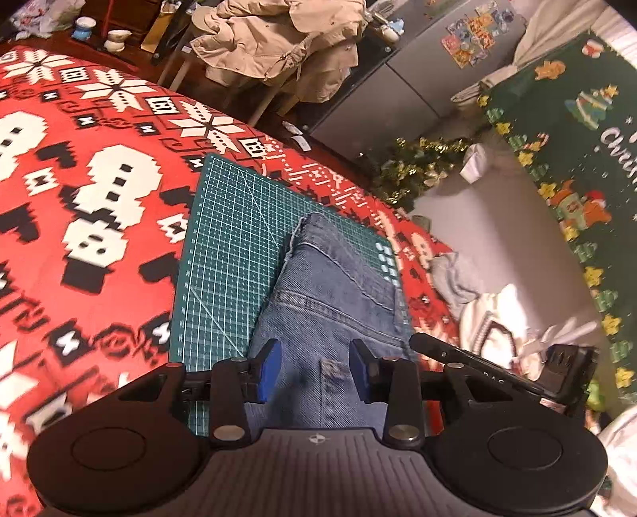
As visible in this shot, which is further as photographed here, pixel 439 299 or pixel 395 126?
pixel 395 126

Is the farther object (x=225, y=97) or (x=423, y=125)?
(x=423, y=125)

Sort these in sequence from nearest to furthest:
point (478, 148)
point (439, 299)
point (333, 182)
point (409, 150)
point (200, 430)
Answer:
point (200, 430) → point (333, 182) → point (439, 299) → point (478, 148) → point (409, 150)

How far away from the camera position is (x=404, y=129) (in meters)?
1.414

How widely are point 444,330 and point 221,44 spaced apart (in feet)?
2.803

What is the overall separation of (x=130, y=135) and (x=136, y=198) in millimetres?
78

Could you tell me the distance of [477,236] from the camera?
3.859ft

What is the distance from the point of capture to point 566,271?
2.605 ft

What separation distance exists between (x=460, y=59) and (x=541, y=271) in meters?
1.058

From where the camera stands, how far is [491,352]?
418mm

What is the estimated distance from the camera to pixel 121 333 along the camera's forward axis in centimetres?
14.9

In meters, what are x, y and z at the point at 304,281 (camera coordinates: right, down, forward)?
(-0.010, 0.003, 0.231)

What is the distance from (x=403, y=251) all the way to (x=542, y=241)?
2.883ft

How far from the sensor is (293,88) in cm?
87.7

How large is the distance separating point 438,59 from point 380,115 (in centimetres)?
44.7

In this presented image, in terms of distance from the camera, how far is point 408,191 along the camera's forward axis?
1.432 m

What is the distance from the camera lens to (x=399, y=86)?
1193 mm

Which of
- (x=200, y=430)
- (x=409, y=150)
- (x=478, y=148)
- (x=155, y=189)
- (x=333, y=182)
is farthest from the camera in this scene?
(x=409, y=150)

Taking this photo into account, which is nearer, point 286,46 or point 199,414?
point 199,414

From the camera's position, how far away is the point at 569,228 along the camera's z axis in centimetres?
72.1

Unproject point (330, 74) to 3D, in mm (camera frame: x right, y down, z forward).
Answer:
(46, -688, 828)

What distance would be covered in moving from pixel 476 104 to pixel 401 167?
512 mm

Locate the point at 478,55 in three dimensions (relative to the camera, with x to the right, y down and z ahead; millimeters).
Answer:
(793, -1094, 980)
